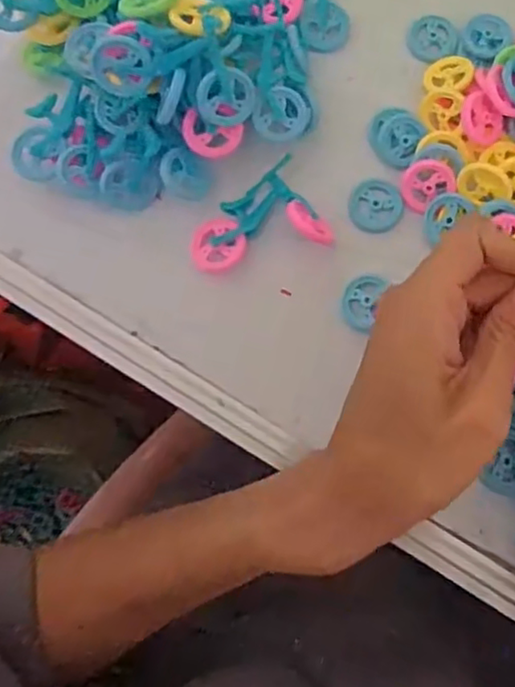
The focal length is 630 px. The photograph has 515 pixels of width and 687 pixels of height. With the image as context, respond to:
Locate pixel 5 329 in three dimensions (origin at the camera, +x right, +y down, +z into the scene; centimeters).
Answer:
(-23.9, -2.5, 68.5)

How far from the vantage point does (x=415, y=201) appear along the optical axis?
12.91 inches

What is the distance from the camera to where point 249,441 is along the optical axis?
0.34m

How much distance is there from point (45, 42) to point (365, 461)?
0.30 m

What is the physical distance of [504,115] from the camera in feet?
1.02

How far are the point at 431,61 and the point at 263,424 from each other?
8.76 inches

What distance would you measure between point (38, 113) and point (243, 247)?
13.3 cm

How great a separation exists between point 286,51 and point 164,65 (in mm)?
67

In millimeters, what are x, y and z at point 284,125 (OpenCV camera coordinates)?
(14, -116, 322)

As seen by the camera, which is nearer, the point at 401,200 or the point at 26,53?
the point at 401,200

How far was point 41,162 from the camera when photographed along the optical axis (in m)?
0.35

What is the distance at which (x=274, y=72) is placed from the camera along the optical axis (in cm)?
32.0

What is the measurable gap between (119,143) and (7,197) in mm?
78

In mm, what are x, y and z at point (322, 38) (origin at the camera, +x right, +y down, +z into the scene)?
(37, -179, 342)

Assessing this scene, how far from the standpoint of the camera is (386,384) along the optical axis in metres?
0.23

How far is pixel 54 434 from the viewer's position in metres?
0.71

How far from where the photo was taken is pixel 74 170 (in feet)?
1.13

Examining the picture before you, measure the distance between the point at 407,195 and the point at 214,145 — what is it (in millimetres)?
107

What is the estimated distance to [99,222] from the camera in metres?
0.36
